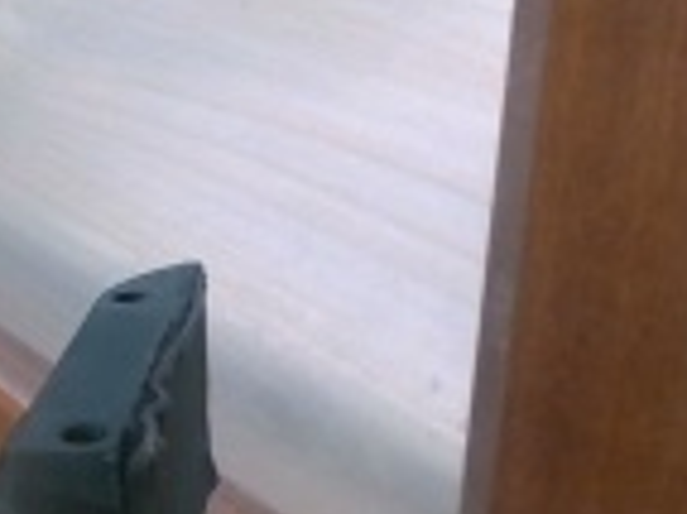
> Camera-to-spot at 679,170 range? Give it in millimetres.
Maybe 67 millimetres.
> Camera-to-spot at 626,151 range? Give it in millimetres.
Maybe 69 millimetres.
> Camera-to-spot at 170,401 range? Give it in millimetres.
Maybe 84 millimetres.
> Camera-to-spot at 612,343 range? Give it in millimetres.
Maybe 73 millimetres.
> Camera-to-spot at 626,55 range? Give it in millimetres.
Maybe 67 millimetres.
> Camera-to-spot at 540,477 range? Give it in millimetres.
Maybe 80 millimetres.
